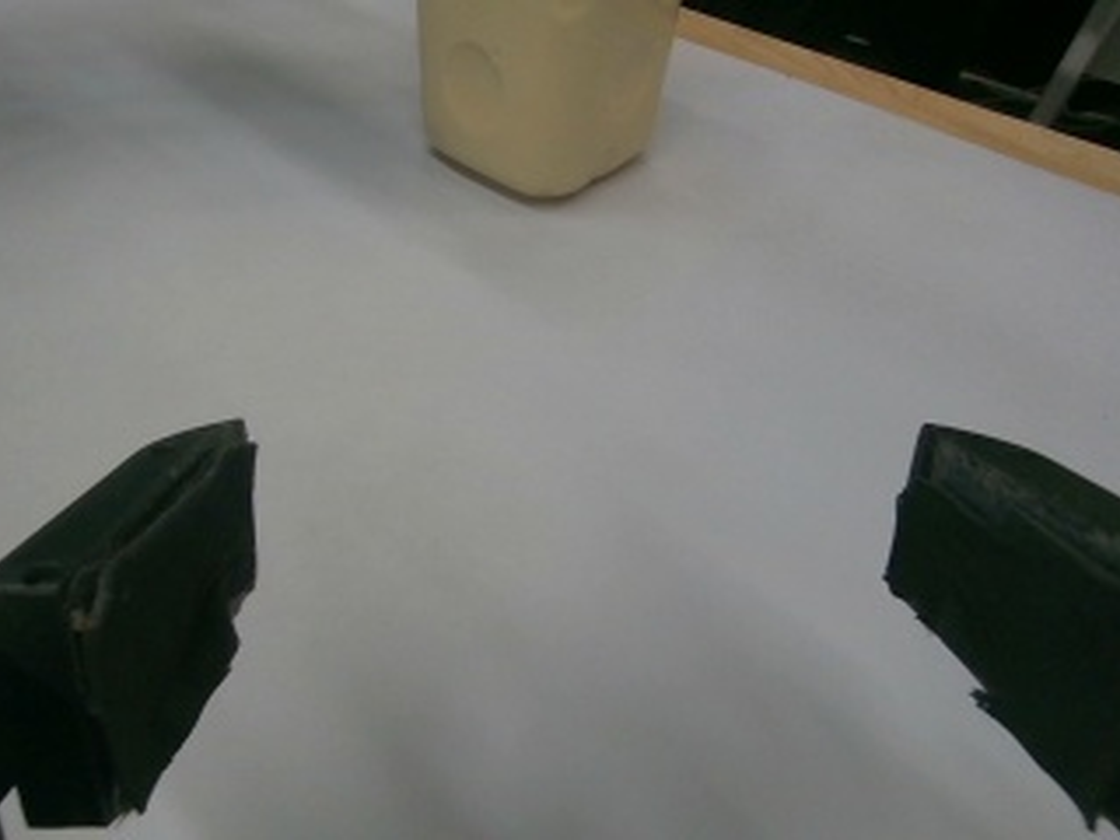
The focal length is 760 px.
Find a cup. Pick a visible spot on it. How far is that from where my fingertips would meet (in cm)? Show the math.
Where the fingertips would meet: pixel (556, 463), depth ≈ 11.2 cm
Cup: pixel (551, 85), depth ≈ 26.8 cm
Ahead = object depth - fingertip depth = 26.8 - 11.2 = 15.6 cm
Right of the fingertips ≈ 1.1 cm
Down from the fingertips ≈ -12.4 cm
Distance = sqrt(ahead^2 + right^2 + down^2) = sqrt(15.6^2 + 1.1^2 + (-12.4)^2) = 20.0 cm
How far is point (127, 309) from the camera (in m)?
0.26
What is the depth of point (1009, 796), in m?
0.16
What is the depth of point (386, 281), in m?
0.27
